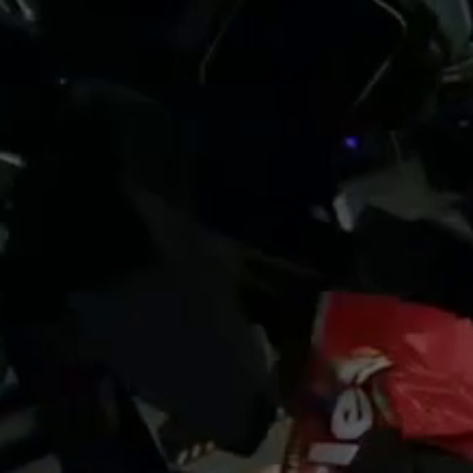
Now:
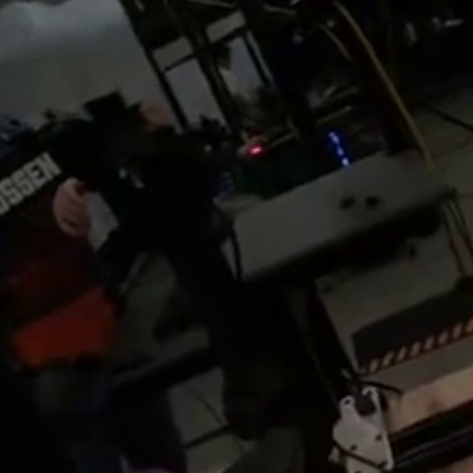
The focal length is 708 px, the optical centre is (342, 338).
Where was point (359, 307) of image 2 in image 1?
hidden
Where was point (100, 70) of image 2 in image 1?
out of view
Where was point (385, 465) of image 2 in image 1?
out of view
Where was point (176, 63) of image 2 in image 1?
out of view
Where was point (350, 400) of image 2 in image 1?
out of view
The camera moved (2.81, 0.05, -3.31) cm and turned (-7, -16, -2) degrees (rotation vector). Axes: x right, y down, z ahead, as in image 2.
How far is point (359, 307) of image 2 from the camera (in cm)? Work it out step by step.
In image 1: hidden, so can't triangulate
Depth ≈ 361.0 cm
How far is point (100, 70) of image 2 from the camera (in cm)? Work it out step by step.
In image 1: out of view, so can't triangulate
Depth ≈ 494.5 cm
